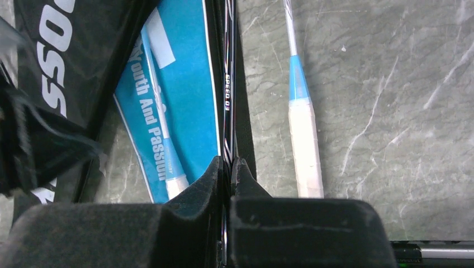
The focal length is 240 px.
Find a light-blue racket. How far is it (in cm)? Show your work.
Pixel: (303, 139)
Edges: (289, 100), (310, 98)
Span in pixels = √((310 − 289)² + (100 − 98)²) = 21 px
Real span ≈ 2.1 cm
Distance = focal length × real span / span in pixels = 240 × 2.1 / 21 = 24.0 cm
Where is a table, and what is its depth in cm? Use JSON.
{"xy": [271, 134], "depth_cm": 28.1}
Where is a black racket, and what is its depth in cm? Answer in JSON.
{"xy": [228, 84], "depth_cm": 13.4}
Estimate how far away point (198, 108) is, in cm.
28.6
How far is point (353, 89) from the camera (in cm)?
25.2
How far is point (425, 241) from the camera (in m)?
0.252
